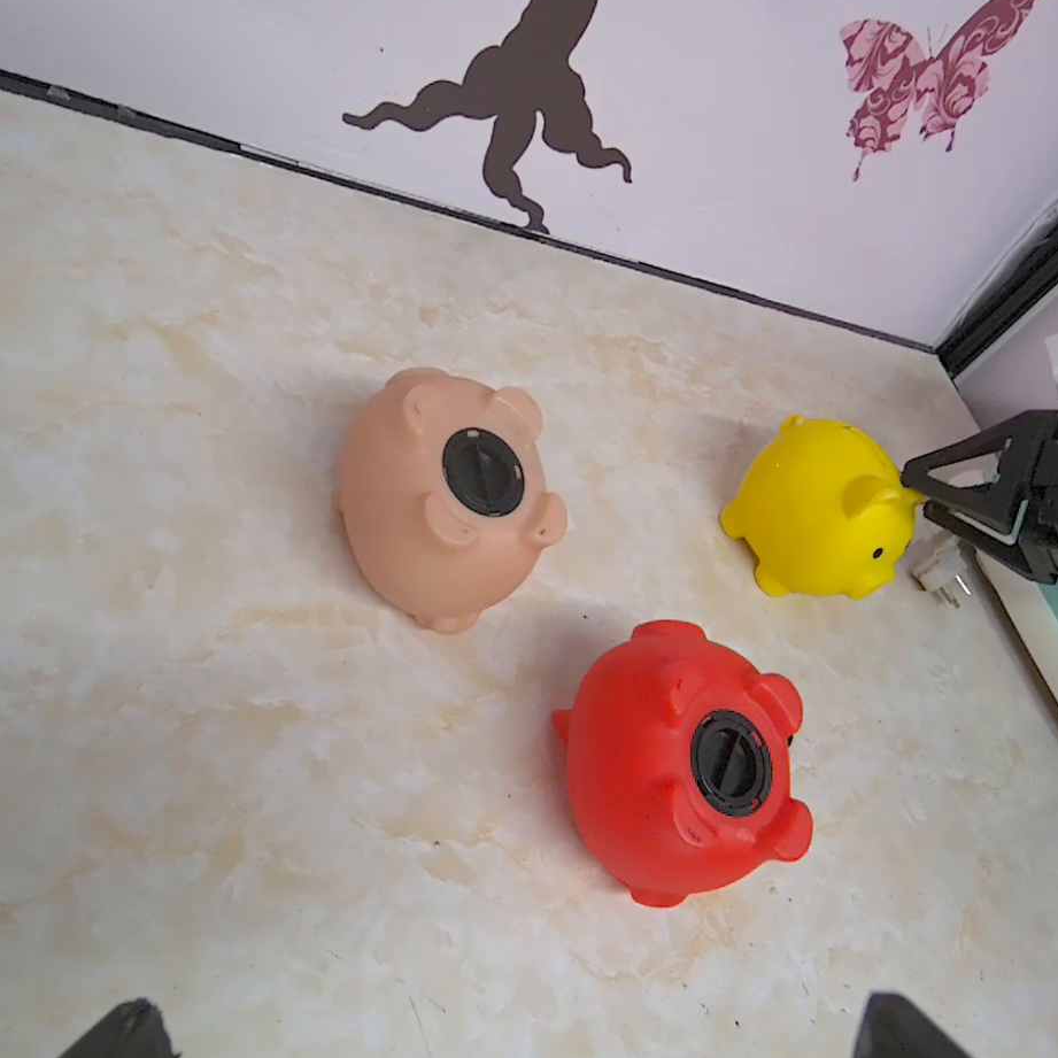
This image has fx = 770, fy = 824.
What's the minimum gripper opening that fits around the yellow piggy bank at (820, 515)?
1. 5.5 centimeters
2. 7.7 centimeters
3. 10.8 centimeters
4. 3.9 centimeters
3
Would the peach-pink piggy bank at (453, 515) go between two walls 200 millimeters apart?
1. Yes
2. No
1
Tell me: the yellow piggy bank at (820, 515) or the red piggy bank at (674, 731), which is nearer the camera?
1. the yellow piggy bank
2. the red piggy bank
2
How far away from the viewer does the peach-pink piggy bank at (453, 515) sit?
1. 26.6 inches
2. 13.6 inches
2
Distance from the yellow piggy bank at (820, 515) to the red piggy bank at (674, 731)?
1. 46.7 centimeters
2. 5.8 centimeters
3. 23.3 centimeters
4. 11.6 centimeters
3
